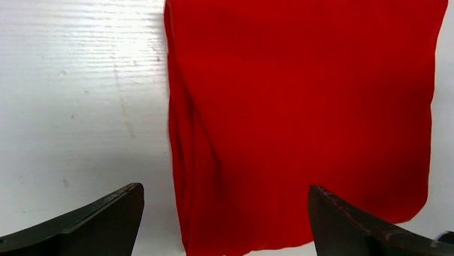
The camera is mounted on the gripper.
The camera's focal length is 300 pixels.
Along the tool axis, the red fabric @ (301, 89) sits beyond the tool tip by 11.9 cm.
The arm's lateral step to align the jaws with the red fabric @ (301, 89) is 6.0 cm to the right.
